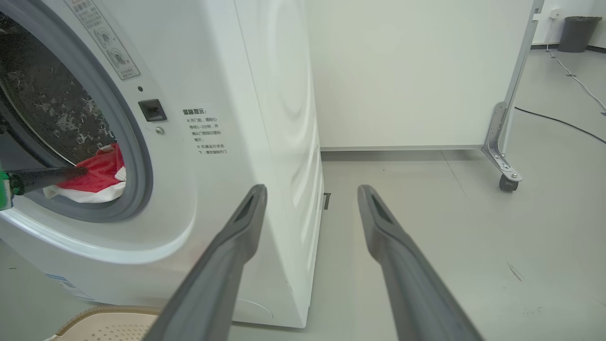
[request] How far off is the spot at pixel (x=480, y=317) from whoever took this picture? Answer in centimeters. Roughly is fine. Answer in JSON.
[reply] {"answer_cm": 47}
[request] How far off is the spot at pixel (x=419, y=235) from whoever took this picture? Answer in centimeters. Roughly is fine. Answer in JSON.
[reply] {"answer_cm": 67}
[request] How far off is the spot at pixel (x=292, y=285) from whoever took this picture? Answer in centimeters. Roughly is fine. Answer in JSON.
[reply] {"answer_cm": 39}
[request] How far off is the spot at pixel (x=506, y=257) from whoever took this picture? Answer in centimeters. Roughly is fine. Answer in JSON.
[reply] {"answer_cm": 57}
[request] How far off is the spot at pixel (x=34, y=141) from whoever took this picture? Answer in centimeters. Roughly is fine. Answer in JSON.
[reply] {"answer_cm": 40}
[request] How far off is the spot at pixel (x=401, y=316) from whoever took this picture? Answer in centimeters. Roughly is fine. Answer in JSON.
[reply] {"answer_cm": 6}
